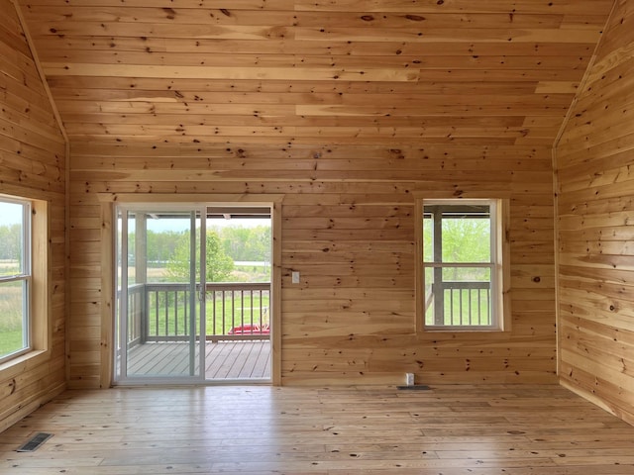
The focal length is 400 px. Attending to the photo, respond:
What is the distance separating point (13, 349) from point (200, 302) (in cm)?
160

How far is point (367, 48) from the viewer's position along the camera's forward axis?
3256mm

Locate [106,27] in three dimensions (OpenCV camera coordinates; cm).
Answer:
(-164, -164, 309)

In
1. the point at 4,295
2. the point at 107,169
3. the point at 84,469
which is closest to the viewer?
the point at 84,469

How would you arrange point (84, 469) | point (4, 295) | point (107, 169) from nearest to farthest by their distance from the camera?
1. point (84, 469)
2. point (4, 295)
3. point (107, 169)

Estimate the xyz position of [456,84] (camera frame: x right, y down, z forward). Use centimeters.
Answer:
(125, -137, 356)

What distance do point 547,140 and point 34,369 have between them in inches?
212

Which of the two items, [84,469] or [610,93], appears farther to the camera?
[610,93]

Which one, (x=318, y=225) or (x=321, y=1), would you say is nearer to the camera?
(x=321, y=1)

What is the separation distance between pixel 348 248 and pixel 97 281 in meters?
2.56

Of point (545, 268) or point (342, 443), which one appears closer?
point (342, 443)

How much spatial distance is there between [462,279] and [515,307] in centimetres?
59

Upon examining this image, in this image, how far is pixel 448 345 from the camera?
162 inches

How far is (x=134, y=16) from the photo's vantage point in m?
3.05

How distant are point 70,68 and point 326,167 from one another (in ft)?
7.88

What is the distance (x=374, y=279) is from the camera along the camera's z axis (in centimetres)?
411

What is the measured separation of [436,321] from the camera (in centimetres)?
423

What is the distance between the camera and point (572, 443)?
2891 mm

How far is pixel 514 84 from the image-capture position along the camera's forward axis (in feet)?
11.7

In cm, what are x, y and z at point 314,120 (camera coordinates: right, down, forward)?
(-2, -114, 386)

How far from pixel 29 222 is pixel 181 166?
1438mm

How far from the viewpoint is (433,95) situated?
3.65 m

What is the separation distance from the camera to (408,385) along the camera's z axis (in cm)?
404
